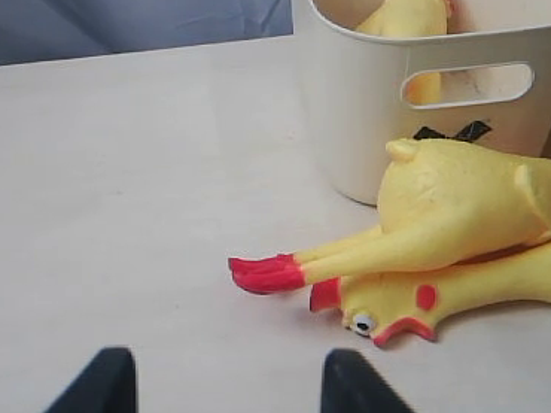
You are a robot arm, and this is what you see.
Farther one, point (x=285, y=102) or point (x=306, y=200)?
point (x=285, y=102)
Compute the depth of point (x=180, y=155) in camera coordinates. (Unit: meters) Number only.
0.593
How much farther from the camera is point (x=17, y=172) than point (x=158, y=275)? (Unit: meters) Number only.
0.085
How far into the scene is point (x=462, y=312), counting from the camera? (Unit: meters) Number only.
0.469
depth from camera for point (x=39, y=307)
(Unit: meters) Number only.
0.476
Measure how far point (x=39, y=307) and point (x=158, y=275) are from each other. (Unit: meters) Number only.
0.081
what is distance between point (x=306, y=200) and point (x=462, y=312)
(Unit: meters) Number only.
0.142
